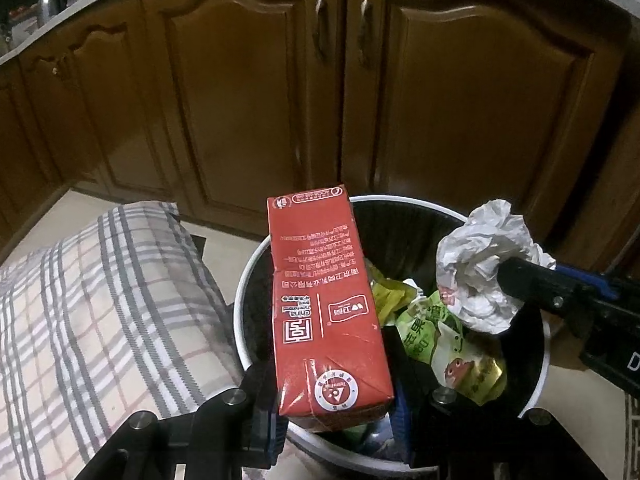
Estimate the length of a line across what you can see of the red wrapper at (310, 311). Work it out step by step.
Actual size: about 2.9 cm
Endpoints: (272, 318), (373, 301)
Size in the image = sqrt((373 - 272)^2 + (318 - 301)^2) = 102 px
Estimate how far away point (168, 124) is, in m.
0.62
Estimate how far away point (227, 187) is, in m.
0.70
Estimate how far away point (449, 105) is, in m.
0.45
